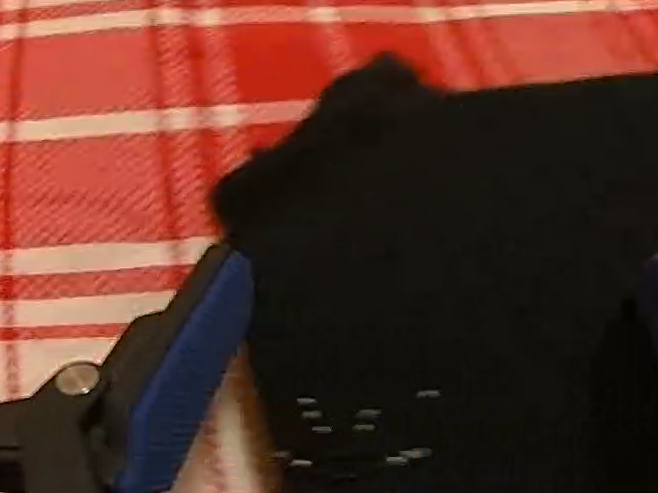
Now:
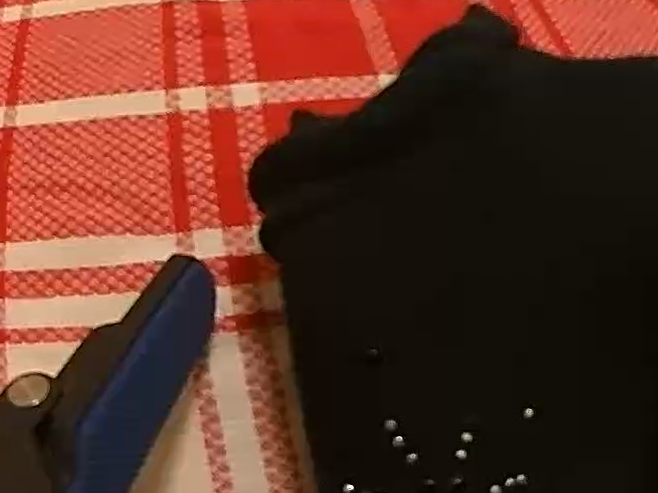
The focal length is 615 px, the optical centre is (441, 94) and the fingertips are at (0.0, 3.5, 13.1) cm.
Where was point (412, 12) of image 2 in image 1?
[376, 39]
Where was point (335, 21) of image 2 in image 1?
[306, 46]
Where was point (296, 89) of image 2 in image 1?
[271, 111]
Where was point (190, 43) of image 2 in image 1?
[176, 66]
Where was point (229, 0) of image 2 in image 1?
[211, 24]
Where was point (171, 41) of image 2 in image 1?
[159, 63]
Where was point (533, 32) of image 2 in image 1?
[488, 57]
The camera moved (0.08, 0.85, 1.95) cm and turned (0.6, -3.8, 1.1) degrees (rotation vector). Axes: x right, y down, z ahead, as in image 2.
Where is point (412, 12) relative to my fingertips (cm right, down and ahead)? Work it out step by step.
In image 1: (376, 39)
Lens distortion: small
Without the rotation = (376, 39) rotated by (-0.6, 3.8, -1.1) degrees = (416, 47)
Shift in y = 47 - 12 = 35 px
Pixels from centre = 47 - 94 = -47 px
Depth = (focal length * move down - pixels from centre * move ahead) / shift = (615 * 0.85 - (-47) * 1.95) / 35 = (522.75 - (-91.65)) / 35 = 614.4 / 35 = 17.6 cm
Right of the camera = (x - centre x) * depth / focal length = (412 - 441) * 17.6 / 615 = -0.8 cm
Down from the camera = (y - centre y) * depth / focal length = (12 - 94) * 17.6 / 615 = -2.3 cm
Offset = (right, down, depth) - fingertips = (-0.8, -2.3, 17.6) - (0.0, 3.5, 13.1) = (-0.8, -5.8, 4.5) cm
Between the fingers? no
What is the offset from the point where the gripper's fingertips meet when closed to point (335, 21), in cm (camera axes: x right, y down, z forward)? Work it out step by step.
In image 1: (306, 46)
Lens distortion: small
Without the rotation = (306, 46) rotated by (-0.6, 3.8, -1.1) degrees = (347, 55)
Shift in y = 55 - 21 = 34 px
Pixels from centre = 55 - 94 = -39 px
Depth = (focal length * move down - pixels from centre * move ahead) / shift = (615 * 0.85 - (-39) * 1.95) / 34 = (522.75 - (-76.05)) / 34 = 598.8 / 34 = 17.6 cm
Right of the camera = (x - centre x) * depth / focal length = (335 - 441) * 17.6 / 615 = -3.0 cm
Down from the camera = (y - centre y) * depth / focal length = (21 - 94) * 17.6 / 615 = -2.1 cm
Offset = (right, down, depth) - fingertips = (-3.0, -2.1, 17.6) - (0.0, 3.5, 13.1) = (-3.0, -5.6, 4.5) cm
Between the fingers? no
